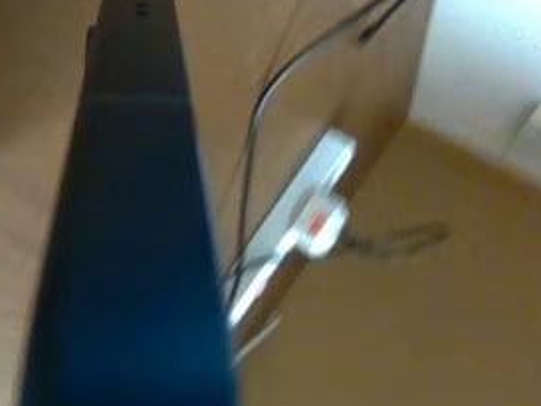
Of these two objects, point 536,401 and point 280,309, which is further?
point 280,309

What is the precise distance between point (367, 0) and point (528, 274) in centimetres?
58.1

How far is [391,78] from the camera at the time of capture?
0.773 m

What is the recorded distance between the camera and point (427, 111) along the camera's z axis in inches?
40.47

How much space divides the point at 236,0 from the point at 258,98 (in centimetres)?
10.5

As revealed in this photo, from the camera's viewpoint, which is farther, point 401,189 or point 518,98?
point 401,189

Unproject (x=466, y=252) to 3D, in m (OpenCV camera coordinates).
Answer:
(0.272, 0.072, 0.988)

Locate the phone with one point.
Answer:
(127, 262)

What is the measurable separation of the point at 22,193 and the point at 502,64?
664mm

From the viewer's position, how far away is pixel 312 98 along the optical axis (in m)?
0.535

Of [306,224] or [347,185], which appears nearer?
[306,224]

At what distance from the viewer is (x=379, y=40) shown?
63.0cm

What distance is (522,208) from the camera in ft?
3.282

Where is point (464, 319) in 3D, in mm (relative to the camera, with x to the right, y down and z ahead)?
(261, 163, 956)

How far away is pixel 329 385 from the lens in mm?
958

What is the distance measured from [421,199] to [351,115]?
0.373 meters

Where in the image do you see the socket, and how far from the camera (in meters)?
[304,220], 0.609 meters

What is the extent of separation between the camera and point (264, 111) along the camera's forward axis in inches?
17.74

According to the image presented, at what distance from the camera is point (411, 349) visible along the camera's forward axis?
37.58 inches
